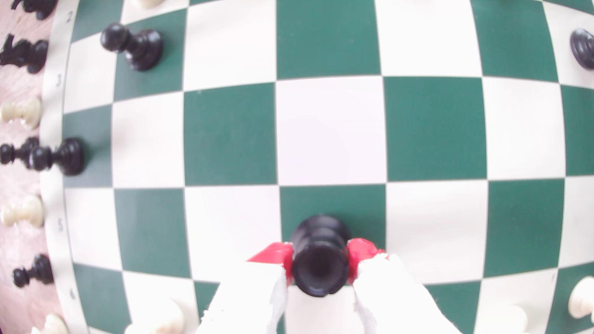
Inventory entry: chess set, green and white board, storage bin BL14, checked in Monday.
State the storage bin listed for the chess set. Bin BL14
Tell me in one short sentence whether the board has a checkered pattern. Yes, the board has a checkered pattern.
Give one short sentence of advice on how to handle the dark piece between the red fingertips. Grip it gently but firmly and lift it straight up so it doesn't knock other pieces.
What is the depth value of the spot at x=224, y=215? around 13.8 cm
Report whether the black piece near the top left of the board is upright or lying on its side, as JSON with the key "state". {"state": "lying on its side"}
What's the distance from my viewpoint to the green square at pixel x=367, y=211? around 13.1 cm
